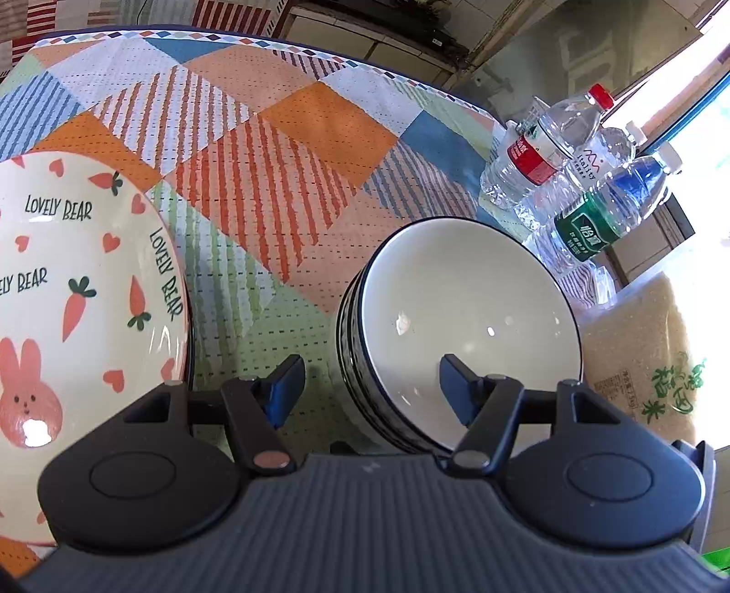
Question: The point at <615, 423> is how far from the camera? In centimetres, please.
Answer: I'd estimate 6.4 centimetres.

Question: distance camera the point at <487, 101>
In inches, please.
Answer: 65.1 inches, roughly.

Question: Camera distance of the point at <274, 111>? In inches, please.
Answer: That's 11.8 inches.

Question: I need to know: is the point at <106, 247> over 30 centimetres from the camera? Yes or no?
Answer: No.

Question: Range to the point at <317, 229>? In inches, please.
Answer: It's 10.1 inches away.

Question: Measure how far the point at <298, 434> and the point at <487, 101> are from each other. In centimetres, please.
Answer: That's roughly 197.6 centimetres.

